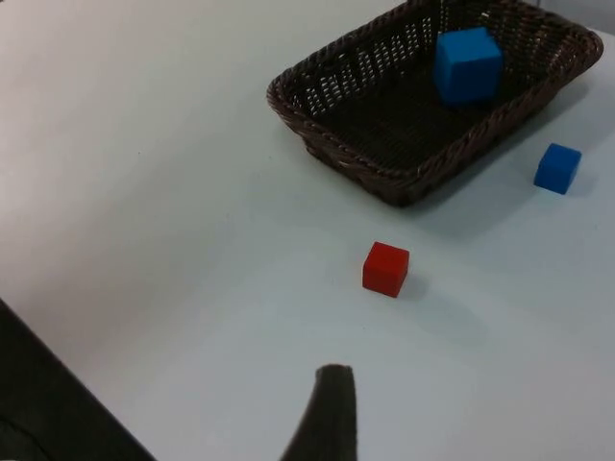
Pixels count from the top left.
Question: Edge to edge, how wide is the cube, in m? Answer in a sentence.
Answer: For the cube, the width is 0.065 m.

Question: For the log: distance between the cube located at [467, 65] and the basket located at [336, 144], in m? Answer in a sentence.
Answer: distance from the cube to the basket is roughly 0.164 m

